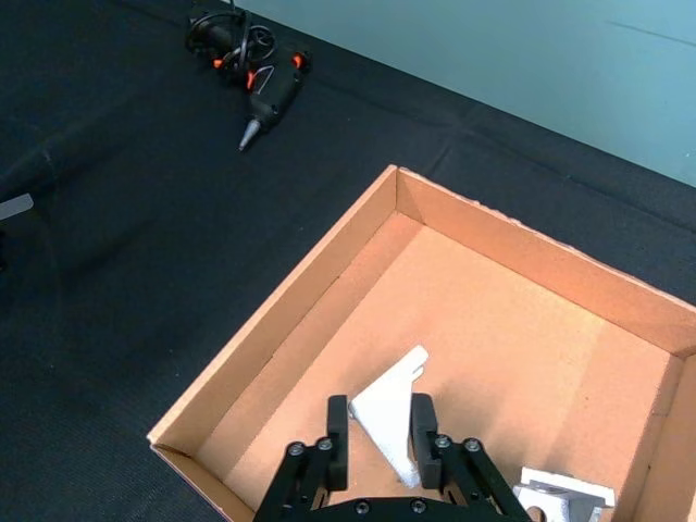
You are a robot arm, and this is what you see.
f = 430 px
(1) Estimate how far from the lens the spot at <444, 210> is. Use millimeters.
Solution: 267 millimeters
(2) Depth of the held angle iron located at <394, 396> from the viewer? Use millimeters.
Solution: 162 millimeters
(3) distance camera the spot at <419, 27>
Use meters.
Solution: 0.652 meters
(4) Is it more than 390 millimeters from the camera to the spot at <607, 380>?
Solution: No
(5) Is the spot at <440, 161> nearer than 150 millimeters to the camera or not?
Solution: No
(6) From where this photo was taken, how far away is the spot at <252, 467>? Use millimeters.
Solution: 215 millimeters
